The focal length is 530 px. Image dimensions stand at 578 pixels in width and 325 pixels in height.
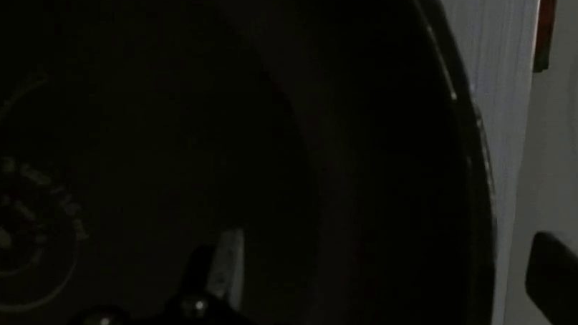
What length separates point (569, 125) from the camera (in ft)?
1.187

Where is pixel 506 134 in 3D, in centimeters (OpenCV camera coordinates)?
(7.5, -1.0, 18.2)

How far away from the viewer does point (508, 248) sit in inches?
7.43

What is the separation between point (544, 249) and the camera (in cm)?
15.2

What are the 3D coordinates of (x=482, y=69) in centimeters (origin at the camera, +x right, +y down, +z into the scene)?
(6.5, -3.1, 18.0)

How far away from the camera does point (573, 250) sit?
0.142 metres

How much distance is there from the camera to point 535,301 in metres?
0.158

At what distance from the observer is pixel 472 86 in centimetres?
18.1

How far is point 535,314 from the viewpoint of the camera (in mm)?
381

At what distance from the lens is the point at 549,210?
37.0cm

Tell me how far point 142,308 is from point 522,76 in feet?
0.502

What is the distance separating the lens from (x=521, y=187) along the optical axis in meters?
0.369

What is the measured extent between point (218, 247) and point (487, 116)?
10.4 centimetres

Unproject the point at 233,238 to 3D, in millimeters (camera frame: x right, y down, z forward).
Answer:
(-16, 22, 149)

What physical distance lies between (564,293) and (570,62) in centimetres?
26.3
